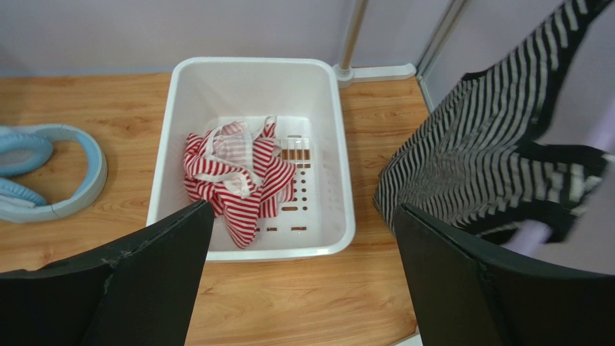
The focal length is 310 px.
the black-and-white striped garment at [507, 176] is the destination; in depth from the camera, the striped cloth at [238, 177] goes closer
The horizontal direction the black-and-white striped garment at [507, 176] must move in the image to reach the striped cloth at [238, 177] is left.
